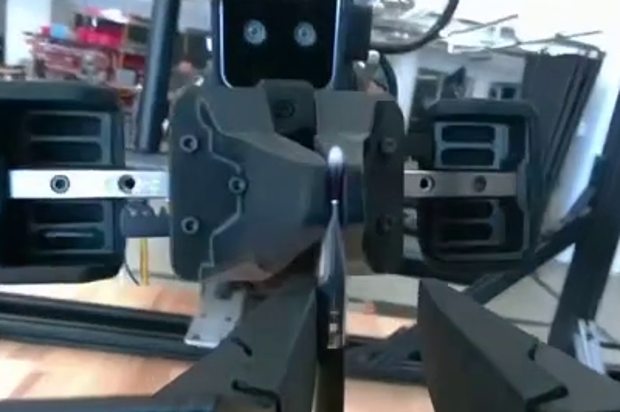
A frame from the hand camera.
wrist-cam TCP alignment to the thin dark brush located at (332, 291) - 9mm left / 4mm up.
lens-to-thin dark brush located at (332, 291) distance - 103mm.
